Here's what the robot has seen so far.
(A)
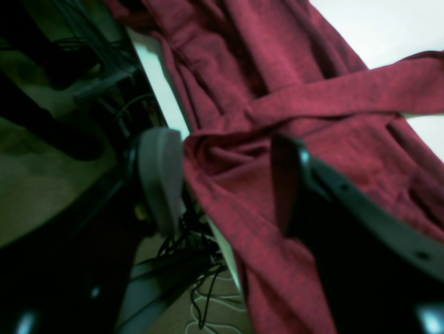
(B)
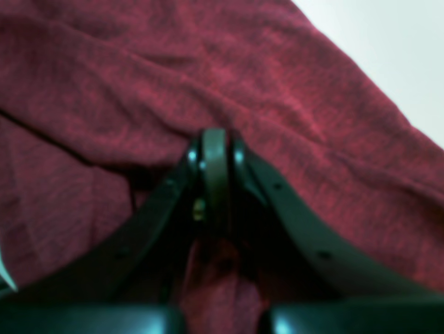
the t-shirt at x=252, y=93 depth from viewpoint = 12.8 cm.
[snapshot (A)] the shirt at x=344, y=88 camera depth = 19.6 cm.
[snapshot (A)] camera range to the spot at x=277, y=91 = 20.2 cm.
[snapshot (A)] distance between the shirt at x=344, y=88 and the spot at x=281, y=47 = 6.6 cm.
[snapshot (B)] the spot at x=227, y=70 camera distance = 13.1 cm.
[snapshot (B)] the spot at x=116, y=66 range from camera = 12.9 cm.
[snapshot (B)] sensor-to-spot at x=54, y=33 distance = 12.8 cm.
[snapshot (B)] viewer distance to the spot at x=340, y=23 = 12.6 cm.
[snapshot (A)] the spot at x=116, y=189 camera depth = 7.8 cm.
